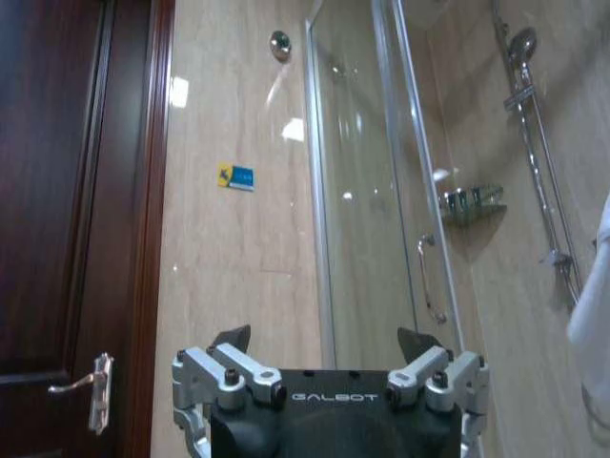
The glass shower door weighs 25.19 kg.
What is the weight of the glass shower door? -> The glass shower door weighs 25.19 kg.
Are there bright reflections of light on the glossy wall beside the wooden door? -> Yes, bright white reflections show on the glossy wall.
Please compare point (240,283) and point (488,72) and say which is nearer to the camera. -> Point (240,283).
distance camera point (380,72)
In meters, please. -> 0.921 metres.
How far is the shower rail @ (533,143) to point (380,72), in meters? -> 0.777 metres.
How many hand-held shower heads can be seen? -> One
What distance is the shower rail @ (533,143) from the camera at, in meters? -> 1.257 metres.
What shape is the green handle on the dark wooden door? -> The handle is silver, not green; it's a lever.
